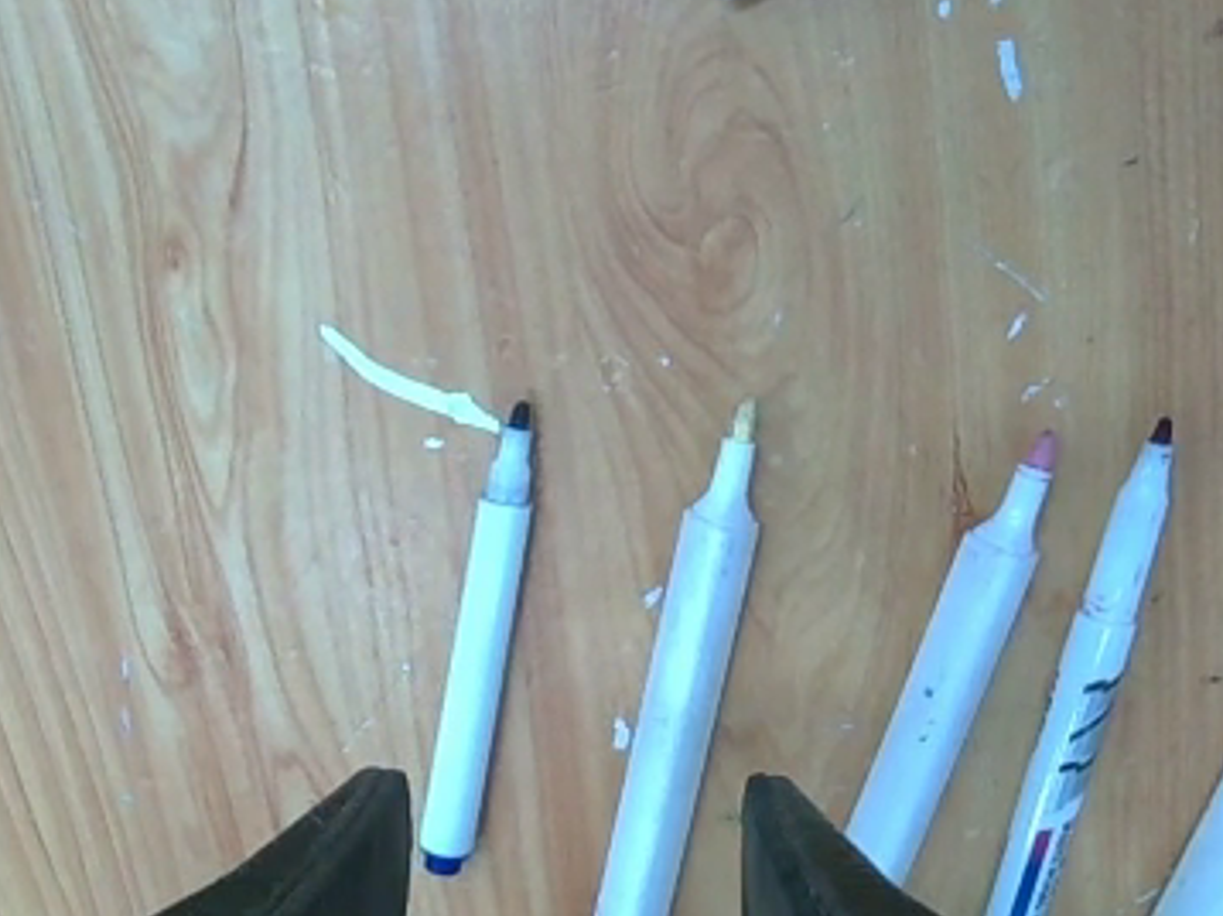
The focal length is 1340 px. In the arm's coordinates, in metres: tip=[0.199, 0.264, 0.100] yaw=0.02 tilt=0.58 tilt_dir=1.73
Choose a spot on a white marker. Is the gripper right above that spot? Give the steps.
White marker: pixel (719, 538)
Spot straight below the gripper: (635, 600)
Gap right in the image ≈ 0.014 m
Gap up in the image ≈ 0.013 m
Image right, in the arm's axes = (cos(yaw), sin(yaw)) = (cos(0.02), sin(0.02)) = (1.000, 0.020)
Image up, in the arm's axes = (-sin(yaw), cos(yaw)) = (-0.020, 1.000)
Move = gap right × image right + gap up × image up = 0.014 × (1.000, 0.020) + 0.013 × (-0.020, 1.000) = (0.014, 0.013) m
New position = tip + move = (0.199, 0.264) + (0.014, 0.013) = (0.213, 0.277) m
Distance to move = √(0.014² + 0.013²) = 0.019 m
Lined up (within 0.02 m)? 0.019 < 0.02, so yes
